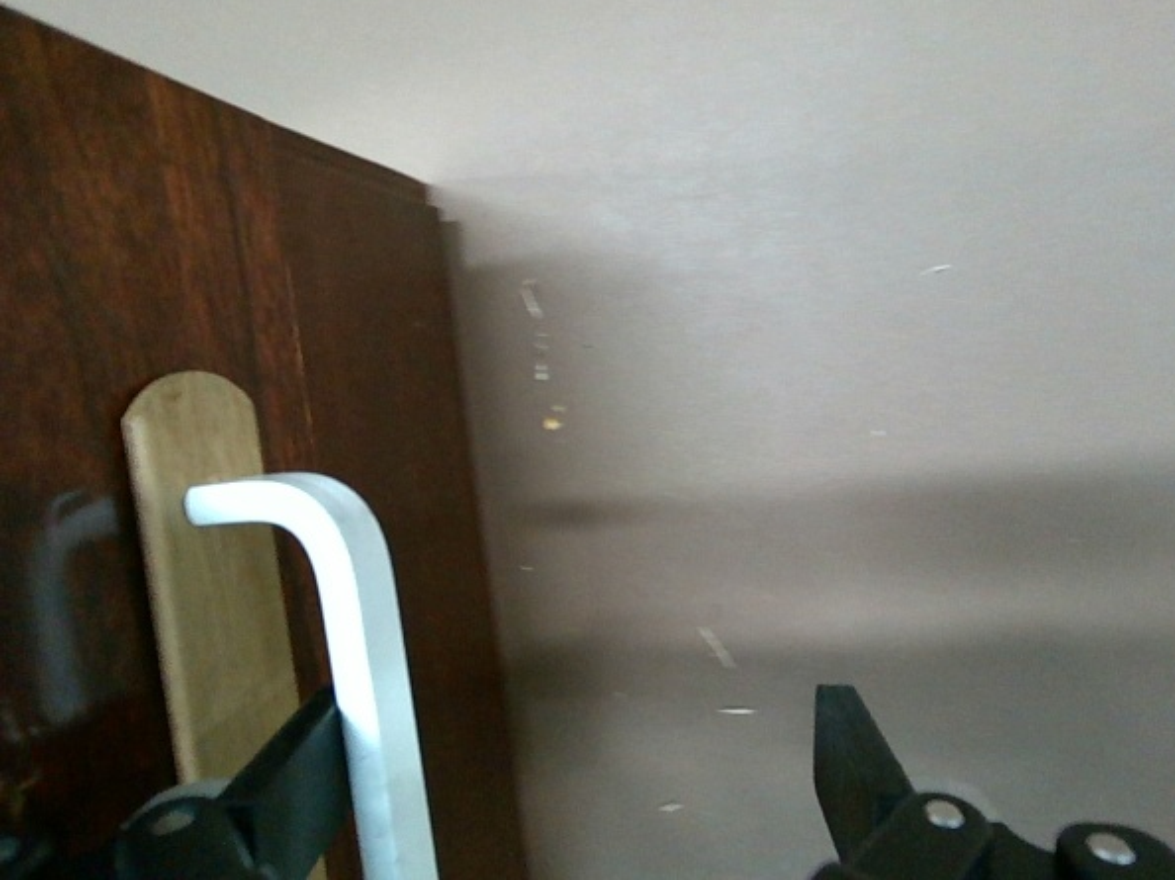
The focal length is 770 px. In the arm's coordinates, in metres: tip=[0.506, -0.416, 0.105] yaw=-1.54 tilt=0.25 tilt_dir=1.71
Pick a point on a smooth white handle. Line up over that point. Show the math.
Smooth white handle: at (319, 509)
Where the gripper would land: (690, 552)
Offset right in the image ~ -0.040 m
Offset up in the image ~ 0.048 m
Image right, in the arm's axes = (cos(yaw), sin(yaw)) = (cos(-1.54), sin(-1.54)) = (0.031, -1.000)
Image up, in the arm's axes = (-sin(yaw), cos(yaw)) = (1.000, 0.031)
Move = offset right * image right + offset up * image up = -0.040 * (0.031, -1.000) + 0.048 * (1.000, 0.031) = (0.047, 0.041) m
Goal = tip + move = (0.506, -0.416) + (0.047, 0.041) = (0.553, -0.375) m
Length of the move = sqrt(0.047**2 + 0.041**2) = 0.062 m
Lined up before the move (within 0.02 m)? 0.062 >= 0.02, so no
